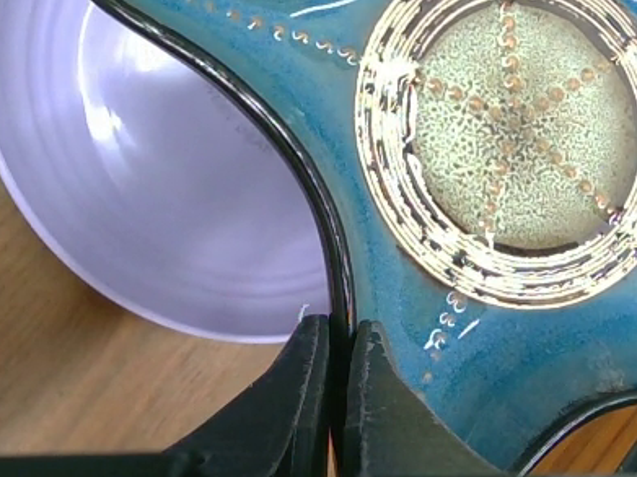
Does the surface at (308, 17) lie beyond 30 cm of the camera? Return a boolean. False
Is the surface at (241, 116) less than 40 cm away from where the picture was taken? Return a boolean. True
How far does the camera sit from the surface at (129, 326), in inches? 10.0 in, roughly.
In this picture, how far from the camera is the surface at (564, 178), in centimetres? The depth is 17.7 cm.
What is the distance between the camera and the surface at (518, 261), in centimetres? It's roughly 17.2 cm from the lens.
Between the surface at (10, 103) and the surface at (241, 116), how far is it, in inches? Straight line: 3.2 in.
